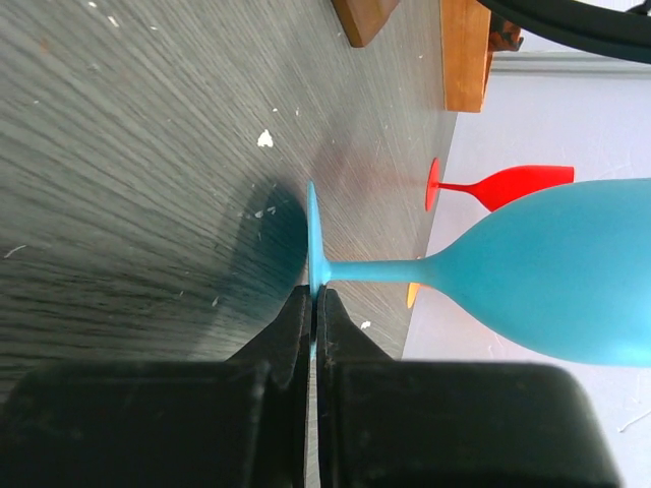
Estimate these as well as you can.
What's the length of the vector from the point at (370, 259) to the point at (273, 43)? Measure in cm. 20.9 cm.
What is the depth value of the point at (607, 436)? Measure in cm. 54.7 cm.
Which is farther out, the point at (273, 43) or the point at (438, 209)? The point at (438, 209).
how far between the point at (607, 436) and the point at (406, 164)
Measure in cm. 49.1 cm.
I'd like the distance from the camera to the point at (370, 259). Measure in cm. 32.8 cm.
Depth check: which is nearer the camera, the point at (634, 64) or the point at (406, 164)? The point at (406, 164).
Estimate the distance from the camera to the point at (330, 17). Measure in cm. 18.4 cm.
